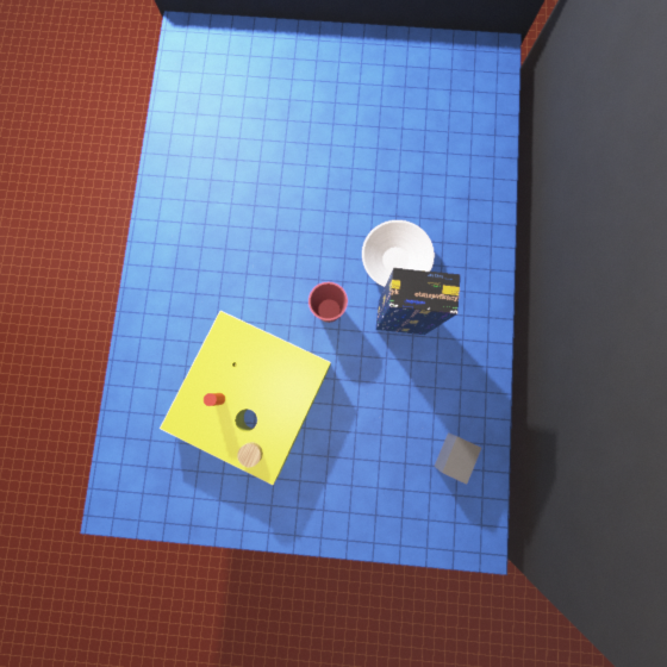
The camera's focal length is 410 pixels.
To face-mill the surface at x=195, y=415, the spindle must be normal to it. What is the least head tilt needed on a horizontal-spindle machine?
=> about 90 deg
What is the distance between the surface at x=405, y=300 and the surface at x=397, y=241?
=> about 25.8 centimetres
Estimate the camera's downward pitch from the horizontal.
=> about 82 deg
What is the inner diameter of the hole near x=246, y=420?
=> about 3.8 centimetres
